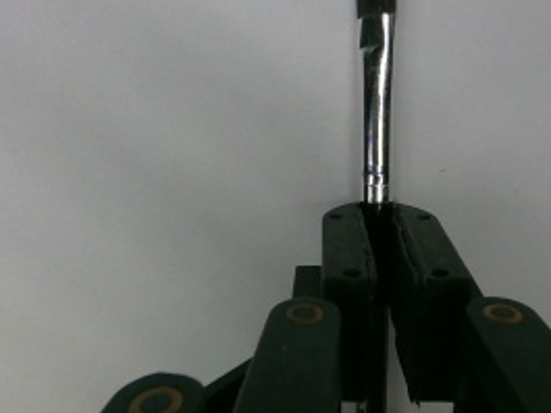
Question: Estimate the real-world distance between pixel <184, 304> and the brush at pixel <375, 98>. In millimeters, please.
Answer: The distance separating pixel <184, 304> and the brush at pixel <375, 98> is roughly 67mm.

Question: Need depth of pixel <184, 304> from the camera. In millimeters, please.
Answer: The camera is separated from pixel <184, 304> by 114mm.

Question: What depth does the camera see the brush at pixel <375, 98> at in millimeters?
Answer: From the lens, the brush at pixel <375, 98> is about 101mm away.

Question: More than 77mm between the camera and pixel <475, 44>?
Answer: yep

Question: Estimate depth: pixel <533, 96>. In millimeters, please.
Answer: From the viewpoint of this photo, pixel <533, 96> is 97mm away.

